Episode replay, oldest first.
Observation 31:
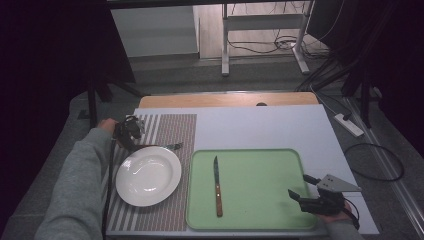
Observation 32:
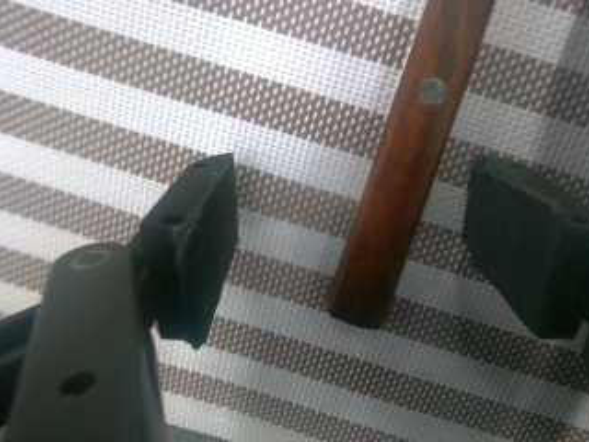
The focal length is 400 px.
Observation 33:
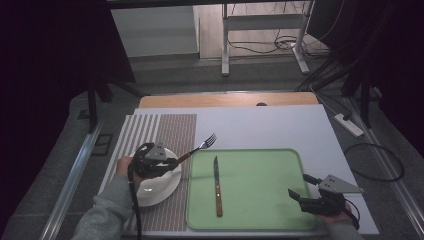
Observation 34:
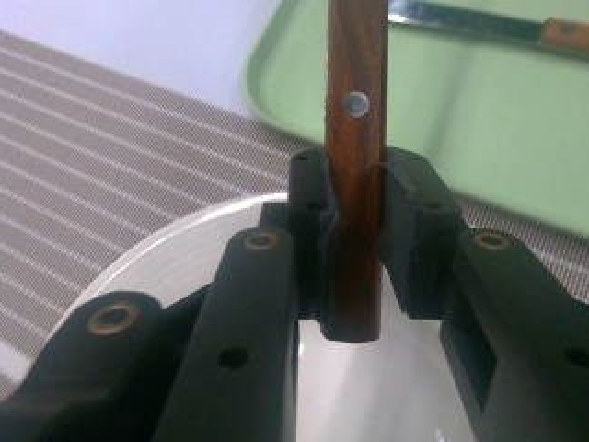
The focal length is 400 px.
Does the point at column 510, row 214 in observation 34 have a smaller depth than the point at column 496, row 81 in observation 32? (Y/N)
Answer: N
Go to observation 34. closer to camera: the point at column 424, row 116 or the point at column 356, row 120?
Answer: The point at column 356, row 120
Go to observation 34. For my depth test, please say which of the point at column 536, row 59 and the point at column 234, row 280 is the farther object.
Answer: The point at column 536, row 59
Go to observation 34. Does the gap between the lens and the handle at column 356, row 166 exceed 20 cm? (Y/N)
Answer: N
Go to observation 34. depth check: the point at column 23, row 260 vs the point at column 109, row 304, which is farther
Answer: The point at column 23, row 260
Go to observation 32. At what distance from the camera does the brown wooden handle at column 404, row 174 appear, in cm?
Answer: 8.9 cm
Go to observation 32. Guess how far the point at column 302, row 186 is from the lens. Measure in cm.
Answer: 10.4 cm
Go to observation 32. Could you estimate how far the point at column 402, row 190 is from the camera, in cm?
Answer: 9.0 cm
